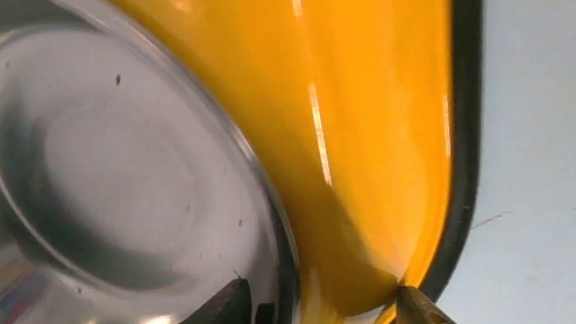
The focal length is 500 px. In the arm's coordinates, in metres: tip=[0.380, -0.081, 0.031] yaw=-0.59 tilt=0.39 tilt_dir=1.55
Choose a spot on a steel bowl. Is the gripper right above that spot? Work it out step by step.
Steel bowl: pixel (56, 206)
Going straight down, the gripper lands at: (321, 293)
Error right in the image ~ -0.096 m
Error up in the image ~ 0.012 m
Image right, in the arm's axes = (cos(yaw), sin(yaw)) = (cos(-0.59), sin(-0.59)) = (0.831, -0.556)
Image up, in the arm's axes = (-sin(yaw), cos(yaw)) = (0.556, 0.831)
Move = error right * image right + error up * image up = -0.096 * (0.831, -0.556) + 0.012 * (0.556, 0.831) = (-0.073, 0.063) m
Target = tip + move = (0.380, -0.081) + (-0.073, 0.063) = (0.307, -0.018) m
Length of the move = sqrt((-0.073)**2 + 0.063**2) = 0.096 m
Lined up (within 0.02 m)? 0.096 >= 0.02, so no
